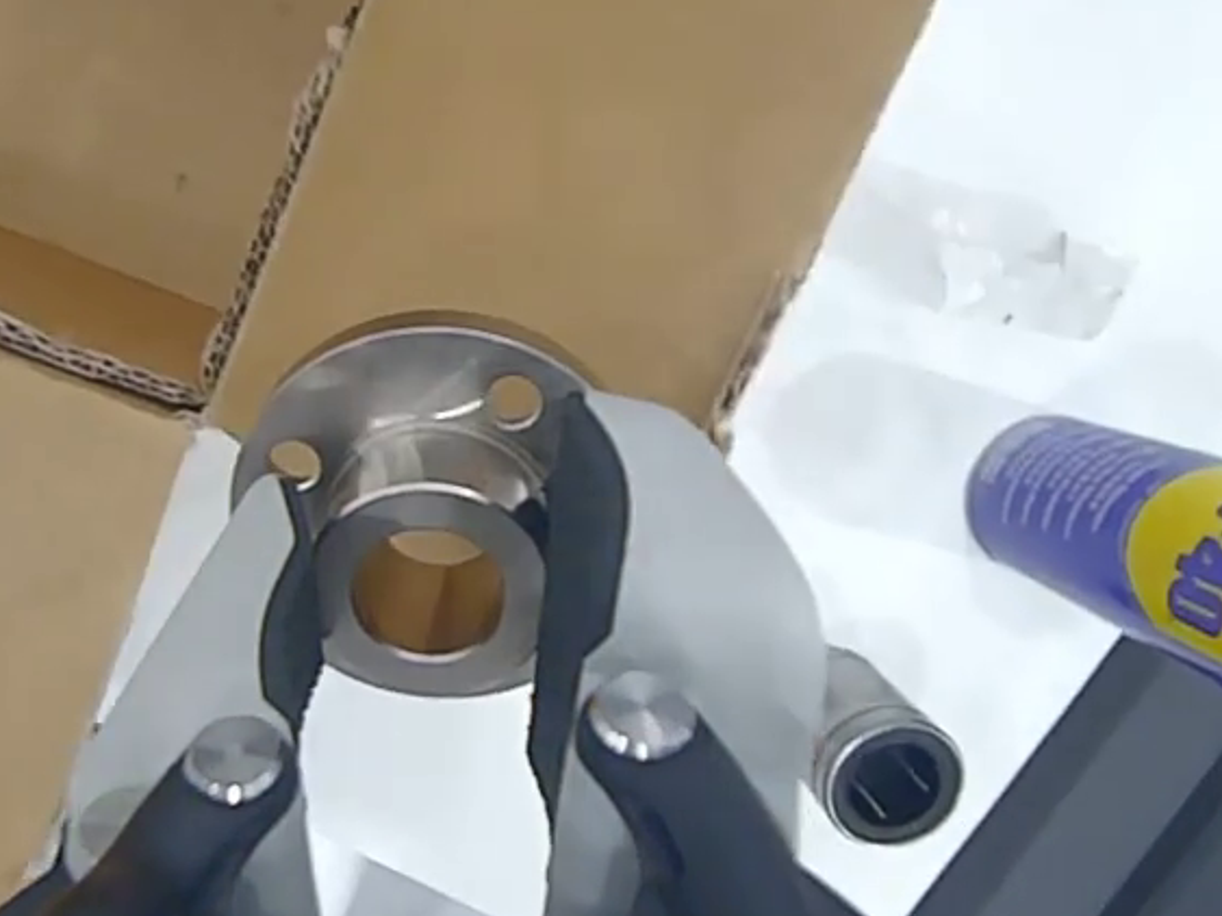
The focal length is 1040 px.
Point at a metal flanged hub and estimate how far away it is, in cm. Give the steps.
Position in the image: (415, 439)
Opposite edges: (365, 680), (428, 323)
Size in pixels = √((428 - 365)² + (680 - 323)²) = 363 px
Actual size ≈ 4.8 cm
Distance from the camera = focal length · actual size / size in pixels = 1040 · 4.8 / 363 = 13.8 cm
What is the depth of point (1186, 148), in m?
0.389
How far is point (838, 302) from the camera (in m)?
0.399
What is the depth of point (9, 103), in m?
0.368
